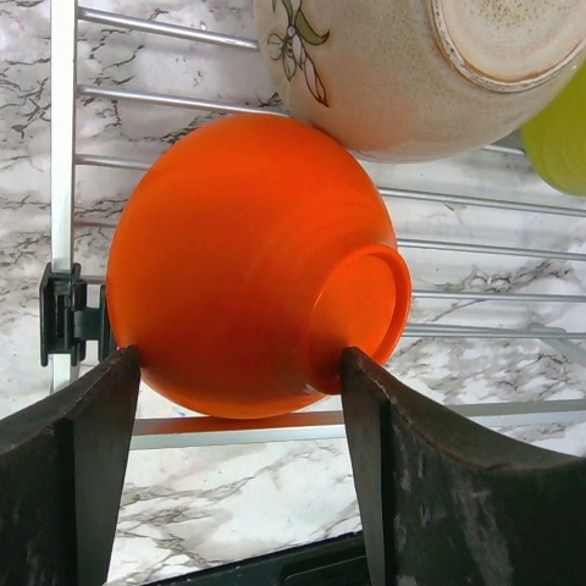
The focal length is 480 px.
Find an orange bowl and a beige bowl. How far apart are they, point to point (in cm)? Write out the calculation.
Orange bowl: at (255, 265), depth ≈ 13.2 cm
Beige bowl: at (408, 79), depth ≈ 13.2 cm
Difference in the image plane ≈ 6.7 cm
Depth difference = 13.2 - 13.2 = 0.0 cm
Total distance = sqrt(difference in the image plane^2 + depth difference^2) = sqrt(6.7^2 + 0.0^2) = 6.7 cm
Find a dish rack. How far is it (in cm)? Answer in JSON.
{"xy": [71, 322], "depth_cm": 15.7}
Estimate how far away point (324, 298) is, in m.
0.135
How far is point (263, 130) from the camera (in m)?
0.147
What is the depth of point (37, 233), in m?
0.220
